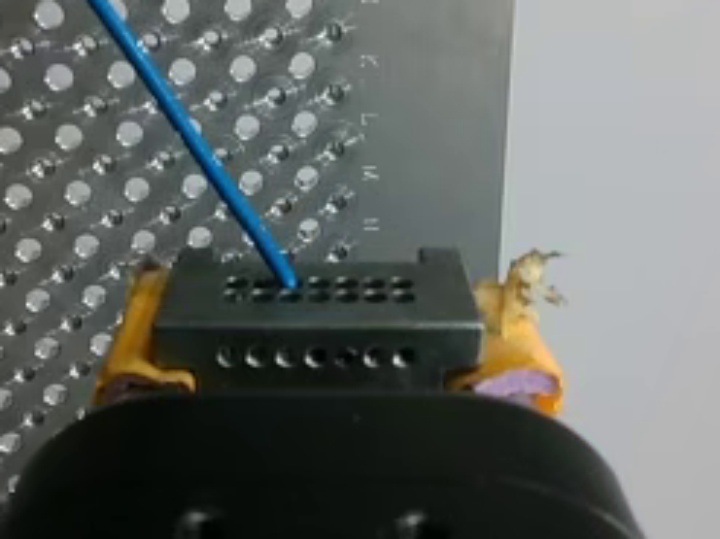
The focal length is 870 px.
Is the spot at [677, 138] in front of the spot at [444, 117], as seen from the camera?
no
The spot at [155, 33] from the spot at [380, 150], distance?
8.8 cm
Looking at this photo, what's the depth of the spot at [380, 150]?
31.8 cm
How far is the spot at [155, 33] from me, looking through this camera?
29.0 cm
